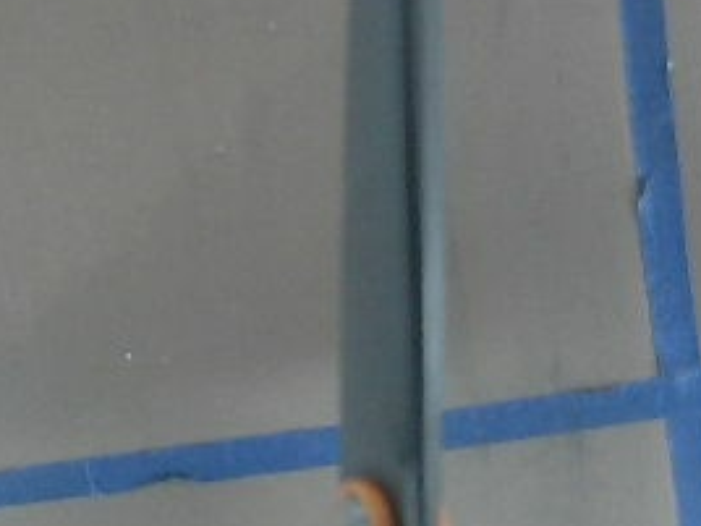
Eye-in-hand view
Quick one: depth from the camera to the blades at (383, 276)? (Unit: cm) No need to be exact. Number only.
14

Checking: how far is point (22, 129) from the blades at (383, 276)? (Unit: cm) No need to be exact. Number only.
18

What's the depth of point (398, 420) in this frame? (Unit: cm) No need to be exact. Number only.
13

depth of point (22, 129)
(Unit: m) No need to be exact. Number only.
0.29

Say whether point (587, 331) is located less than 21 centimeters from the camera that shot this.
No

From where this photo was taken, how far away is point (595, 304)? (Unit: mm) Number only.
296

